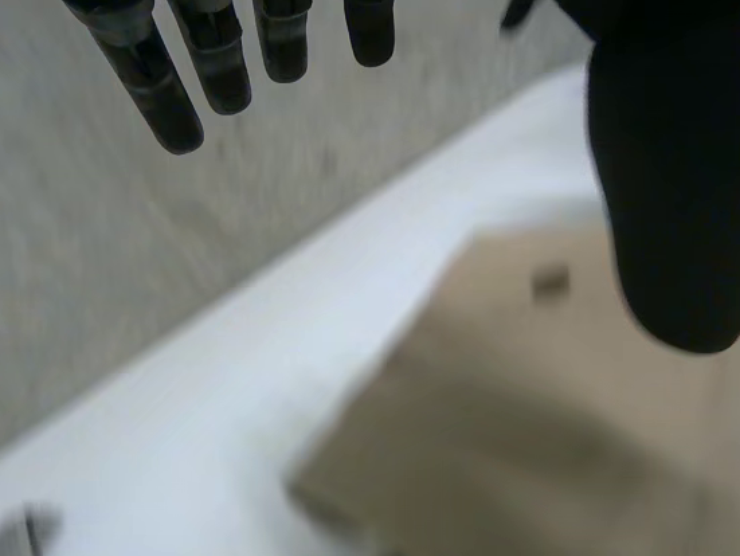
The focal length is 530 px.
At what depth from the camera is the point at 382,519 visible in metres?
0.246

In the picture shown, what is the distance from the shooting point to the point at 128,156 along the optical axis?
22.01 inches

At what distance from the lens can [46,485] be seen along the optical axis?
0.432m

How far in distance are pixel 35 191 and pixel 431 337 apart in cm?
42.4

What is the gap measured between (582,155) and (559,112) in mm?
182

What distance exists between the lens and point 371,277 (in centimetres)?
48.3

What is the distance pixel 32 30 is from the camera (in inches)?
19.72

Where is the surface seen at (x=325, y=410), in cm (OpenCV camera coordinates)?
(-2.8, 8.5, 34.1)

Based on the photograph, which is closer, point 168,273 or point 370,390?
point 370,390

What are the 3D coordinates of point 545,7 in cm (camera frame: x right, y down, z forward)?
(28.7, -44.2, 84.0)

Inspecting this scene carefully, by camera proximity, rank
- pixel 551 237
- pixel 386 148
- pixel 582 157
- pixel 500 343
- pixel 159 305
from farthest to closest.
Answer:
pixel 386 148 > pixel 159 305 > pixel 582 157 > pixel 551 237 > pixel 500 343

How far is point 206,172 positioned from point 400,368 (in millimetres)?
381

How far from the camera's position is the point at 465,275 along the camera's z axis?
1.308 feet

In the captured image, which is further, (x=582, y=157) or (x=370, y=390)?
(x=582, y=157)

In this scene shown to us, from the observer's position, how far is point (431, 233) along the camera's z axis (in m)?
0.508

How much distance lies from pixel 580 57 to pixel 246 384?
2.683 feet

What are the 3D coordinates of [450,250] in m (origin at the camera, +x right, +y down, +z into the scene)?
(0.070, -0.024, 0.454)

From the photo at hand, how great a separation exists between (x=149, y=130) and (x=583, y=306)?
1.565 ft

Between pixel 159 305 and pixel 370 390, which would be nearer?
pixel 370 390

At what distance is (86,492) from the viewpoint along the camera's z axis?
1.289 ft

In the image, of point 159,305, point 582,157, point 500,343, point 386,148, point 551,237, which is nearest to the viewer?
point 500,343

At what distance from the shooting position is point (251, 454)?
33.8 centimetres

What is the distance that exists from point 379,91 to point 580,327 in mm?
504
